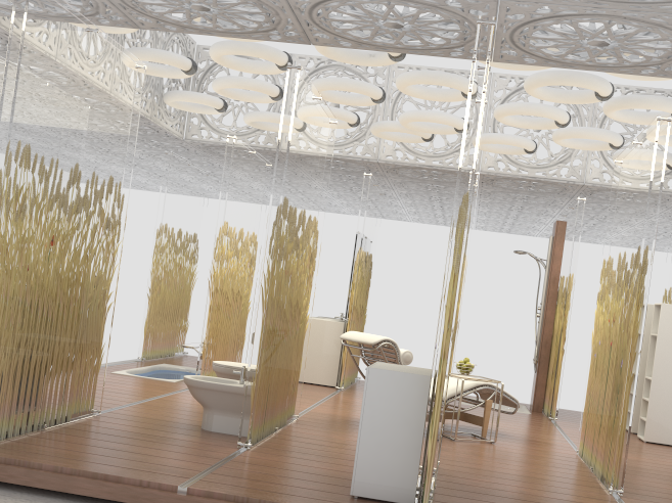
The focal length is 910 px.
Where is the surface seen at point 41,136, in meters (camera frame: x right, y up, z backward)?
(-1.71, 0.66, -5.30)

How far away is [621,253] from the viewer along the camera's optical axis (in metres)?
6.95

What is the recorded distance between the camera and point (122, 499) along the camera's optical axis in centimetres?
469

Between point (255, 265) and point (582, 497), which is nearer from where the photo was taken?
point (582, 497)

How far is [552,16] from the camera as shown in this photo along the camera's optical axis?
5.11 m

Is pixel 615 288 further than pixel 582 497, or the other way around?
pixel 615 288

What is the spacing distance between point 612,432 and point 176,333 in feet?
23.7

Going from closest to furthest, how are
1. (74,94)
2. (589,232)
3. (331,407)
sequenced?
(74,94) < (331,407) < (589,232)

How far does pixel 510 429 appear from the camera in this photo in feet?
29.6

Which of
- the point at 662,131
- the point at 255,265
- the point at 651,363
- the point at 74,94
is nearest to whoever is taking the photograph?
the point at 74,94

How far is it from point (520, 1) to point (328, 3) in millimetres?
1132

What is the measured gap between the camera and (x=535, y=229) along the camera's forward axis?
654 inches

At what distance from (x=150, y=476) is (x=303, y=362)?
294cm

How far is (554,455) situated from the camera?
763 centimetres

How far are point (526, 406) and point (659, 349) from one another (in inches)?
107

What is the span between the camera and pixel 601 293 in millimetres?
7656

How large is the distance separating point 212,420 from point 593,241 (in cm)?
1237

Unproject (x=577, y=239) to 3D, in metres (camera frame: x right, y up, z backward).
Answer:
(2.83, 0.14, -10.64)

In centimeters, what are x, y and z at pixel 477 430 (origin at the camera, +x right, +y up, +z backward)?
(135, -172, -859)

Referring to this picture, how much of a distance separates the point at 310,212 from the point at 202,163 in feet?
21.8

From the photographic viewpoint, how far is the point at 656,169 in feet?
21.0

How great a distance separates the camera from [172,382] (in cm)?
927

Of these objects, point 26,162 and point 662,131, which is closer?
point 26,162
